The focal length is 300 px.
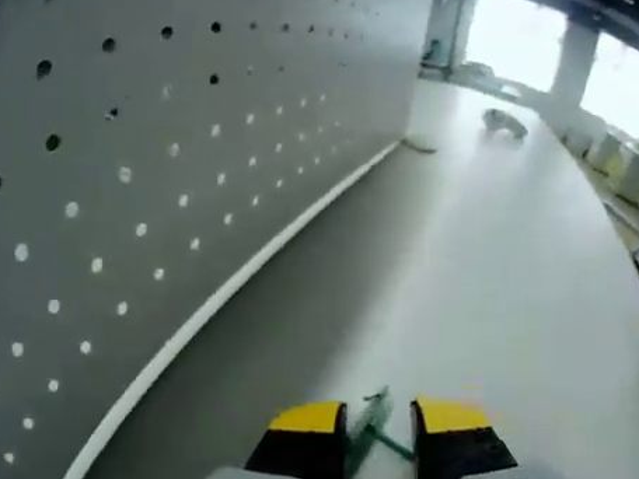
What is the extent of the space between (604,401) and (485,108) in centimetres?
106.3

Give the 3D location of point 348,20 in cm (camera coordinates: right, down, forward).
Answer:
(1.3, -16.8, 18.3)

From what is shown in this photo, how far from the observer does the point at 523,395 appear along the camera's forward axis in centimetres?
12.0

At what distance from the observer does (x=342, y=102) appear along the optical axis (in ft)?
0.76

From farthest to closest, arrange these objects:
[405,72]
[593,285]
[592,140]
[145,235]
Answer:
[592,140] > [405,72] > [593,285] > [145,235]

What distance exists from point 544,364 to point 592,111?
19.563 ft

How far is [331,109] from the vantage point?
0.22 m

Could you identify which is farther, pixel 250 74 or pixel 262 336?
pixel 262 336

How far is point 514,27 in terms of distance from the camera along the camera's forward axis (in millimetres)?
3273

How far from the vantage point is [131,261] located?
0.11 m

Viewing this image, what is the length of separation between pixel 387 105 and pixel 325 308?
263 mm

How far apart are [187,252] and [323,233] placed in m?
0.12

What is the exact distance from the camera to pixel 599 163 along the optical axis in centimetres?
317.8

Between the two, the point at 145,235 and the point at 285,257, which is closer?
the point at 145,235

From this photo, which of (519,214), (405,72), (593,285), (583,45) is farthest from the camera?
(583,45)

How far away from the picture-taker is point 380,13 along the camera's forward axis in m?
0.21

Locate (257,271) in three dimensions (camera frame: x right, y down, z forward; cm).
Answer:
(-4.4, 2.1, 20.4)

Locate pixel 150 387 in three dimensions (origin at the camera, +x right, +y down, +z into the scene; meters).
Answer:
(-0.098, 0.077, 0.131)

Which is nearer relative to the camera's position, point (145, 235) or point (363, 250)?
point (145, 235)

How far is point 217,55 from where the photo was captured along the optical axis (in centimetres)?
11.3

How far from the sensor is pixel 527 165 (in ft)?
1.38

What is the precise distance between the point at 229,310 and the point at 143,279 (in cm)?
6.6

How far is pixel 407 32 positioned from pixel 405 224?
0.24 metres
